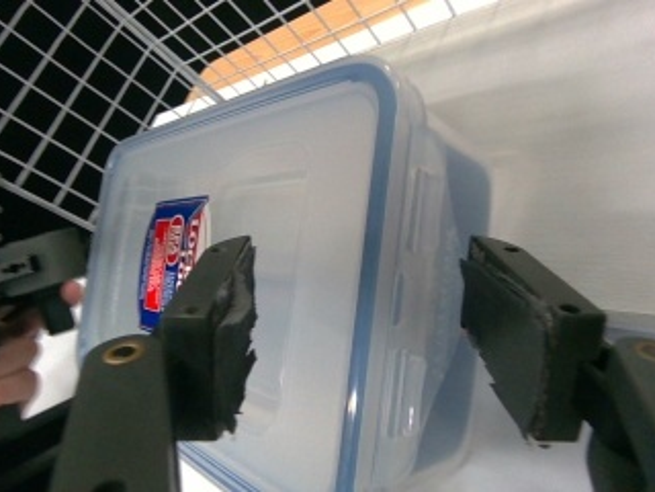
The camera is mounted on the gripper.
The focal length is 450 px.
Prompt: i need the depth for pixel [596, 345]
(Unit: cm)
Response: The camera is 7.1 cm from pixel [596, 345].

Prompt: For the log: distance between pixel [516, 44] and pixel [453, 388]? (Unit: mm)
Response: About 160 mm, straight-line.

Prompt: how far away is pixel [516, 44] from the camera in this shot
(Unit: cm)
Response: That's 20.9 cm.

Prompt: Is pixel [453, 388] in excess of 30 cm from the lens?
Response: no

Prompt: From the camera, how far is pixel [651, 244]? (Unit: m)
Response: 0.136 m or so.

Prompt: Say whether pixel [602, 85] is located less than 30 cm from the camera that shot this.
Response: yes

